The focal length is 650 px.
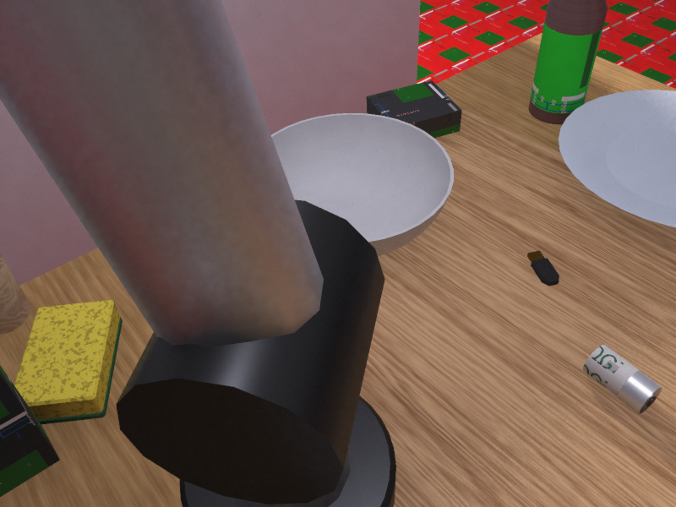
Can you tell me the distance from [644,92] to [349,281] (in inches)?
23.16

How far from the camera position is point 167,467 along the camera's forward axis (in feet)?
1.086

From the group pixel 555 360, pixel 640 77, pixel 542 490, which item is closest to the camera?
pixel 542 490

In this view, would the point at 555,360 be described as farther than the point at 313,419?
Yes

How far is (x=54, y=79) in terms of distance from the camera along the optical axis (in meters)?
0.195

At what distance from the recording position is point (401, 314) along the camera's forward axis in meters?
0.560

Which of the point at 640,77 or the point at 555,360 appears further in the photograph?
the point at 640,77

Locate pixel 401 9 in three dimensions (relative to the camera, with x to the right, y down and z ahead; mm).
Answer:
(107, -408, 1086)

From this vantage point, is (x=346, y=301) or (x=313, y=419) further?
(x=346, y=301)

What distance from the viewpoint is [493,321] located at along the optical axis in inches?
21.67

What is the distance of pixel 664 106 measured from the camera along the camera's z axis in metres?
0.746

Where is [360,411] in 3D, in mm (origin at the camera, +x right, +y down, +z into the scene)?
(16, 111, 454)

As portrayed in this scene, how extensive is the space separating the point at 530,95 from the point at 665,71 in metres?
2.008

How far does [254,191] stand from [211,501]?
0.818 ft

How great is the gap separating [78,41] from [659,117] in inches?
28.11

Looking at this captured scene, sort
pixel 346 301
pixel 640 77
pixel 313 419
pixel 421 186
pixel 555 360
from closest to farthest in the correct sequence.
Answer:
pixel 313 419, pixel 346 301, pixel 555 360, pixel 421 186, pixel 640 77

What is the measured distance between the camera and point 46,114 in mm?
206

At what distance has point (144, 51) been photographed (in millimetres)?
197

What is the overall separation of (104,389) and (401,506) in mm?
243

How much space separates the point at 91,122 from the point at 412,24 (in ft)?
3.295

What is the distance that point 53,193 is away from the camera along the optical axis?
0.867 meters

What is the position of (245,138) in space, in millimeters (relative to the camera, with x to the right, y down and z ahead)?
(-34, -42, 237)

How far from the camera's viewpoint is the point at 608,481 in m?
0.446
